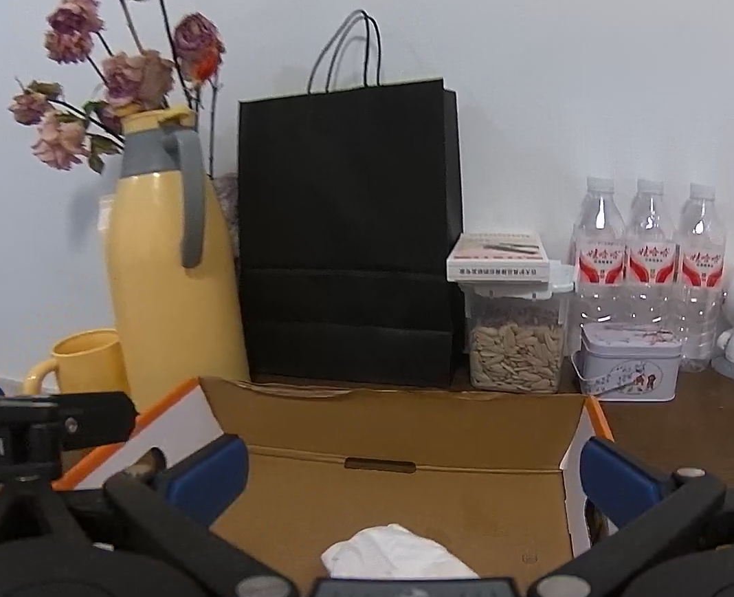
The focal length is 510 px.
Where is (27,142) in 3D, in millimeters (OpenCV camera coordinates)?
(-683, -312, 821)

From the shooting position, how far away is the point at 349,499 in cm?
36.4

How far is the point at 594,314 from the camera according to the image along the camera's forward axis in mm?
547

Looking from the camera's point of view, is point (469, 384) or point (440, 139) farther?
point (469, 384)

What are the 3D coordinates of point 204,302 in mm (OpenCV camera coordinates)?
(-161, 3, 489)

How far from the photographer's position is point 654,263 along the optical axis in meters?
0.513

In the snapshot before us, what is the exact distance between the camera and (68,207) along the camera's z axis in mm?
820

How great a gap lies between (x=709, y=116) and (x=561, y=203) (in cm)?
22.7

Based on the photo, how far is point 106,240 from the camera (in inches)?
19.16

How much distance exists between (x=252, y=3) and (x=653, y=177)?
58.4 centimetres

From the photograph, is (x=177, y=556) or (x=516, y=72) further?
(x=516, y=72)

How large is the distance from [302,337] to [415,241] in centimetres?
17.7

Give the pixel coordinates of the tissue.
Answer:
(394, 551)

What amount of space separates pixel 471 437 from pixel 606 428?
0.114 m

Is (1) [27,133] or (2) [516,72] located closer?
(2) [516,72]

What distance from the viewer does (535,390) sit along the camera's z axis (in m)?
0.509

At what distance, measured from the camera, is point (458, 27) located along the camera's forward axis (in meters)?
0.560

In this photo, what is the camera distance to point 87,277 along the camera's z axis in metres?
0.840
